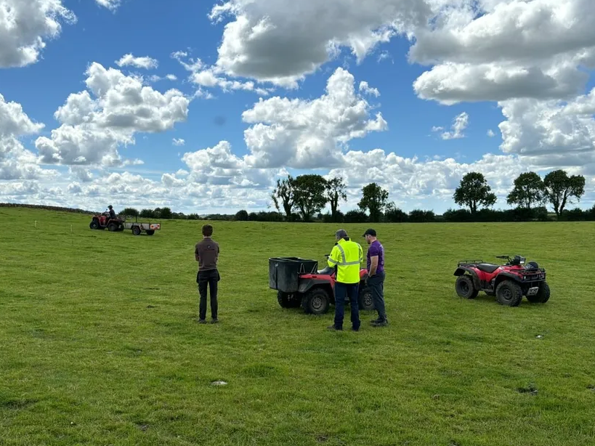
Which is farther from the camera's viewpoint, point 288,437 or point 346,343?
point 346,343

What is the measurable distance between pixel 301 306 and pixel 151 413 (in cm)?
751

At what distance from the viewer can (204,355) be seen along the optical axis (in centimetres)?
916

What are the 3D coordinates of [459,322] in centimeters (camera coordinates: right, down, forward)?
(384, 237, 1306)

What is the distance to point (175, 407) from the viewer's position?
21.6ft

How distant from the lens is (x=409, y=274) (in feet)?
73.9

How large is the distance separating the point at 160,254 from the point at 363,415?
23.0 meters

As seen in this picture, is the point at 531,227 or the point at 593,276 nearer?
the point at 593,276

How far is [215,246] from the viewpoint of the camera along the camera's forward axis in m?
12.0

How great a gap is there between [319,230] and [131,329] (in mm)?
40808

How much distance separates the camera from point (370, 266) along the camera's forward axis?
12.2 meters

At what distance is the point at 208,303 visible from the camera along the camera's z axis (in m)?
14.6

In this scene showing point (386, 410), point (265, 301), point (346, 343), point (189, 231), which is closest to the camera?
point (386, 410)

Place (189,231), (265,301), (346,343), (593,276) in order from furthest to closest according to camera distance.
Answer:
1. (189,231)
2. (593,276)
3. (265,301)
4. (346,343)

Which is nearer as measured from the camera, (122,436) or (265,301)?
(122,436)

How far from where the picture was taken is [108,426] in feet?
19.4

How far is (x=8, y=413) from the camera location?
6163 mm

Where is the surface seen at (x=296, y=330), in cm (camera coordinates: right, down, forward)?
(-5, 233, 1155)

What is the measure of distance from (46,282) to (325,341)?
1152 cm

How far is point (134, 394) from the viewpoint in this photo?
275 inches

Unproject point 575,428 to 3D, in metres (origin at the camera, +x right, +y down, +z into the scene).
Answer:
(3.32, 2.47, 6.68)

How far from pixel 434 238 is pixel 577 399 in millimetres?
37183

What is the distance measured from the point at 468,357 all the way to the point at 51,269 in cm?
1685
